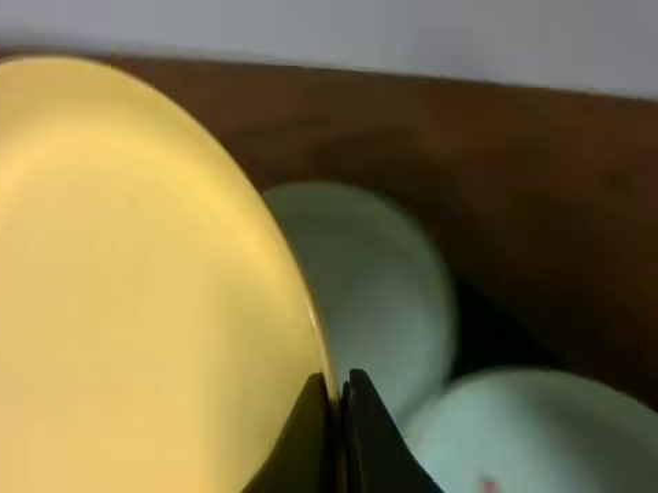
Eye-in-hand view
Prompt: Figure out the depth difference between the point at [280, 32] and the closer point at [26, 385]
Measure in centimeters. A rough figure will do. Tell me briefly.
Response: The point at [280, 32] is 26 cm farther back.

Prompt: how far away is the point at [432, 270] from the point at [377, 325]
Measure in centimeters. A rough figure will do. Tell me briefly.
Response: That's roughly 5 cm.

Prompt: Tell me how far into the scene the point at [432, 270] sits, measured from the camera. Measure in centimeters. A rough figure will do. Tell me briefly.
Response: It's about 31 cm away.

Prompt: depth check: the point at [606, 378] beyond the point at [70, 191]?
Response: yes

Prompt: What's the additional depth of the point at [233, 91] compared with the point at [377, 325] (centimeters)? A rough figure will do. Tell me briefly.
Response: That's about 13 cm.

Prompt: what is distance between the point at [606, 378] and the point at [233, 91]
Measure in centimeters. A rough figure will do. Tell me briefly.
Response: It's about 39 cm.

Prompt: How far from the point at [26, 385] is the point at [70, 191] (centimeters)? A rough figure will do. Tell me briefly.
Response: It's about 7 cm.

